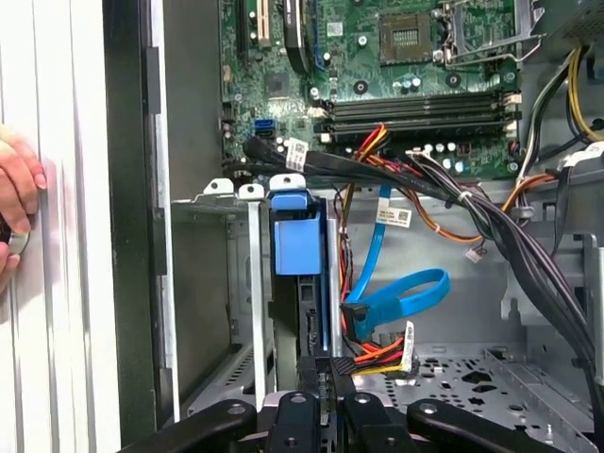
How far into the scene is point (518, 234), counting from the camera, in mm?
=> Point (518, 234) sits about 223 mm away.
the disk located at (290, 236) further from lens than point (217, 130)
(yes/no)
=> no
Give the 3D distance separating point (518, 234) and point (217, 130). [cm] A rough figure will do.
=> Straight line: 23 cm.
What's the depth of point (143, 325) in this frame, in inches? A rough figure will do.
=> It's 7 in away.
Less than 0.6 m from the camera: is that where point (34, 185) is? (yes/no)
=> yes
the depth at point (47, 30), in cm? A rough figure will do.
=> Looks like 37 cm.
